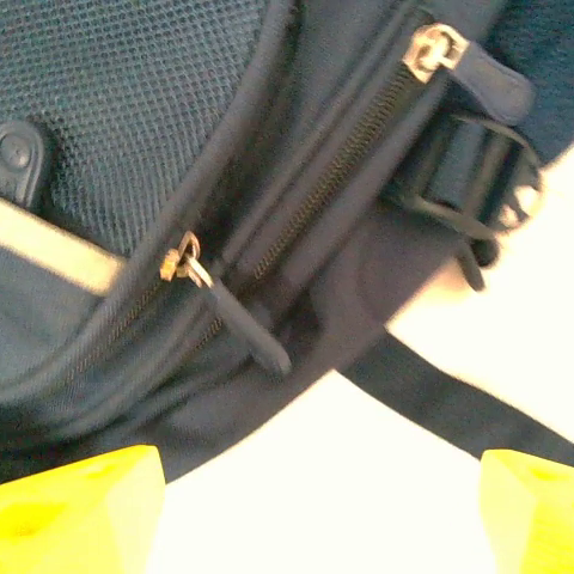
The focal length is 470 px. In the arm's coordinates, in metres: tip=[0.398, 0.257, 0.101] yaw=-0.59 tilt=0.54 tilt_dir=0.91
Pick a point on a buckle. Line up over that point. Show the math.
Buckle: pixel (474, 179)
Spot straight below the gripper: (316, 400)
Gap right in the image ≈ 0.044 m
Gap up in the image ≈ 0.069 m
Image right, in the arm's axes = (cos(yaw), sin(yaw)) = (cos(-0.59), sin(-0.59)) = (0.831, -0.556)
Image up, in the arm's axes = (-sin(yaw), cos(yaw)) = (0.556, 0.831)
Move = gap right · image right + gap up · image up = 0.044 · (0.831, -0.556) + 0.069 · (0.556, 0.831) = (0.075, 0.033) m
New position = tip + move = (0.398, 0.257) + (0.075, 0.033) = (0.473, 0.290) m
Distance to move = √(0.075² + 0.033²) = 0.082 m
Lined up before moving (within 0.02 m)? 0.082 ≥ 0.02, so no
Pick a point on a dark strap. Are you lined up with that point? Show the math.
Dark strap: pixel (474, 413)
Spot straight below the gripper: (316, 400)
Gap right in the image ≈ 0.059 m
Gap up in the image ≈ -0.005 m
Image right, in the arm's axes = (cos(yaw), sin(yaw)) = (cos(-0.59), sin(-0.59)) = (0.831, -0.556)
Image up, in the arm's axes = (-sin(yaw), cos(yaw)) = (0.556, 0.831)
Move = gap right · image right + gap up · image up = 0.059 · (0.831, -0.556) + (-0.005) · (0.556, 0.831) = (0.046, -0.037) m
New position = tip + move = (0.398, 0.257) + (0.046, -0.037) = (0.444, 0.220) m
Distance to move = √(0.046² + (-0.037)²) = 0.059 m
Lined up (within 0.02 m)? 0.059 ≥ 0.02, so no
